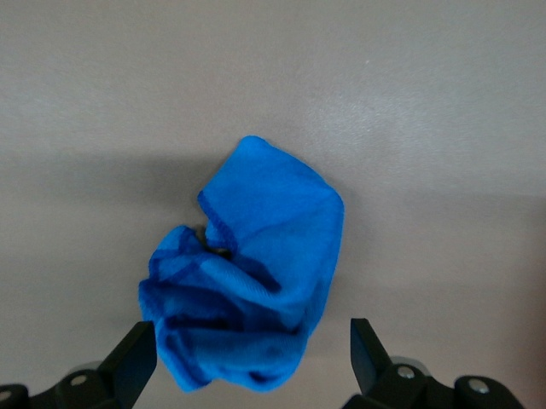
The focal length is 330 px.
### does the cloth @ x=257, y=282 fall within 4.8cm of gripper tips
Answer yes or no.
yes

